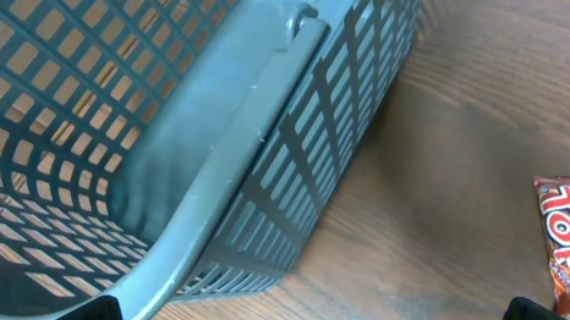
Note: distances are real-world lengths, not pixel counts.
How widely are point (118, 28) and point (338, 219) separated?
28.8cm

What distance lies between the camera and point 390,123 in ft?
1.421

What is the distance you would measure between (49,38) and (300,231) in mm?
272

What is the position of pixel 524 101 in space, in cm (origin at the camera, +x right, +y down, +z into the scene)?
(25.2, -6.1, 40.5)

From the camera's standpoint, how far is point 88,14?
376 mm

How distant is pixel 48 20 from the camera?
0.352 m

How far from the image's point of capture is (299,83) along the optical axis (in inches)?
6.19

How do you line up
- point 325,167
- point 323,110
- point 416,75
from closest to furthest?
point 323,110, point 325,167, point 416,75

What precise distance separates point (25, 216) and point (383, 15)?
0.964ft

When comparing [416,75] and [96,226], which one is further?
[416,75]

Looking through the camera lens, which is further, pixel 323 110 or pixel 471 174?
pixel 471 174

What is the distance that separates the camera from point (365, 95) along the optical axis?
327 mm

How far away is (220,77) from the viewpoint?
48.6 centimetres

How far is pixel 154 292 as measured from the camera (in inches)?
5.26

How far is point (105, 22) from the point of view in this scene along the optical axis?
1.282 ft

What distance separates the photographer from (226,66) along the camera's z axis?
49.0 cm

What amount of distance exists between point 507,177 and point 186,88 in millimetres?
367

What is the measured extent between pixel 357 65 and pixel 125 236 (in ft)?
0.969

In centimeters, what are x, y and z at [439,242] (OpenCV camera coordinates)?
(14.9, 8.0, 37.1)

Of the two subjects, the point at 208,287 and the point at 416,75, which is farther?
the point at 416,75

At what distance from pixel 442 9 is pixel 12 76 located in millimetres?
452

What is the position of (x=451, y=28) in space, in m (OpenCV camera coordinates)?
(0.198, -0.155, 0.464)

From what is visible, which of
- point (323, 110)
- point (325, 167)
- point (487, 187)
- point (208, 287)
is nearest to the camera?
point (208, 287)
